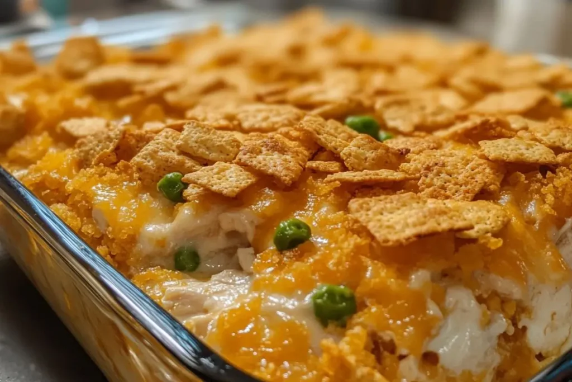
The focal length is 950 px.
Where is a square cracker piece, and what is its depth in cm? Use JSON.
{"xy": [406, 217], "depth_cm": 18.2}
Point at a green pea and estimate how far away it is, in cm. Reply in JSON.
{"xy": [334, 304], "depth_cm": 17.6}
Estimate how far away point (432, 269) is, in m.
0.181
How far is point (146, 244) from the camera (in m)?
0.198
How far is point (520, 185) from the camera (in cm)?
20.2
